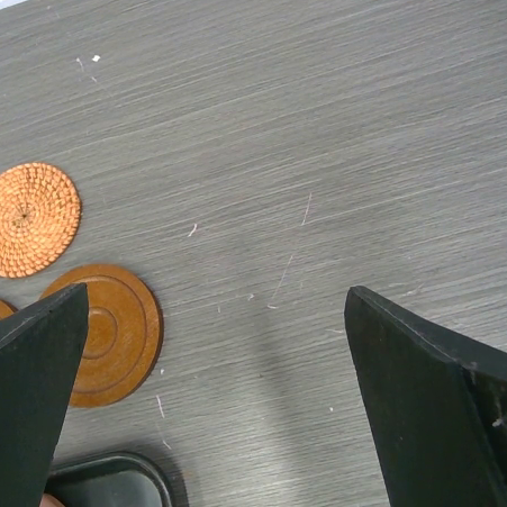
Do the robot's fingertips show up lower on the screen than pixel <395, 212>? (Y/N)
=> Y
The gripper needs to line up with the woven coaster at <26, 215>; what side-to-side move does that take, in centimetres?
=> Left by 17.0 centimetres
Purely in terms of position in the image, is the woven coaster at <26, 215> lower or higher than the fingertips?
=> Higher
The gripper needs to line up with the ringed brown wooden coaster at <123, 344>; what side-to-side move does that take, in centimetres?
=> Left by 7.2 centimetres
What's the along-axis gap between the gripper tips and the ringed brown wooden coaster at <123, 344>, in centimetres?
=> Approximately 7.3 centimetres
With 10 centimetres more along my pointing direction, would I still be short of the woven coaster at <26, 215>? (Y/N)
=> Y
